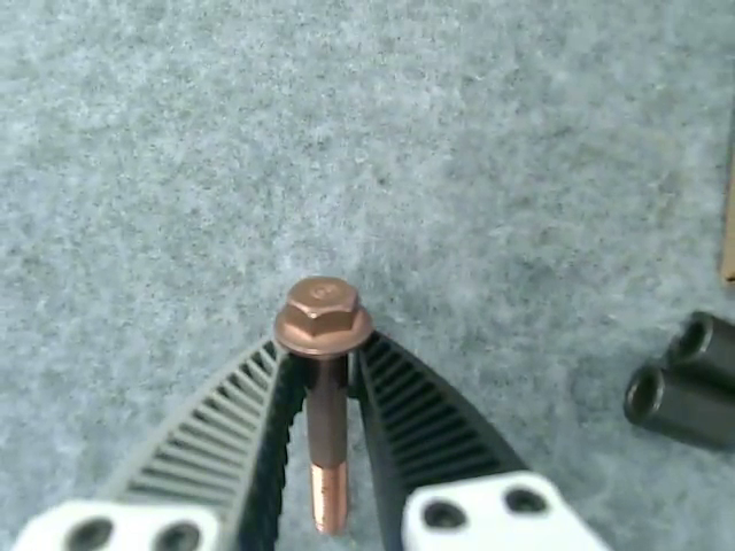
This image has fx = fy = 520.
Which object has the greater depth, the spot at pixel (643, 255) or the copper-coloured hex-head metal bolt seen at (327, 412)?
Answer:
the spot at pixel (643, 255)
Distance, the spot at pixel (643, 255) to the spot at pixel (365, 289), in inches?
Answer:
around 3.3 in
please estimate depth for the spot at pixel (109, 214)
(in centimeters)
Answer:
around 16.3 cm
